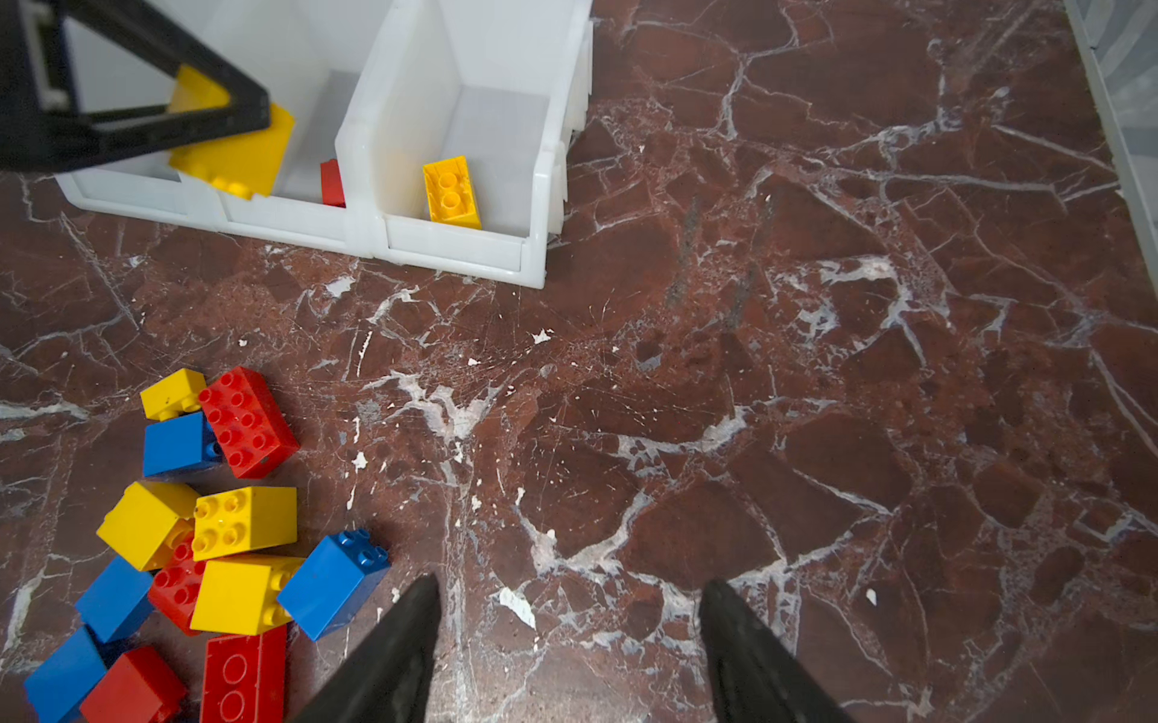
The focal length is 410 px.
For someone standing across from the camera and looking straight back at it, is the red lego at (255, 438) to the left or right of the yellow lego at (448, 176)?
[A] left
[B] right
Answer: [B]
Starting a slow upward pan at the bottom of the picture, which would a viewer see before the other: the red lego at (255, 438) or the yellow lego at (448, 176)?
[A] the red lego
[B] the yellow lego
Answer: [A]
Which way does the red lego at (255, 438) slide in the picture if it's pulled toward the yellow lego at (448, 176), left or right?
[A] right
[B] left
Answer: [A]
If the hand sits mid-frame, which side of it, right or left, has more room to spare because of the blue brick at (323, 596)?
[A] right
[B] left
Answer: [A]
If the screen darkens row by row starting at the bottom, which of the yellow lego at (448, 176) or the blue brick at (323, 596) goes dark first?
[A] the blue brick
[B] the yellow lego
Answer: [A]
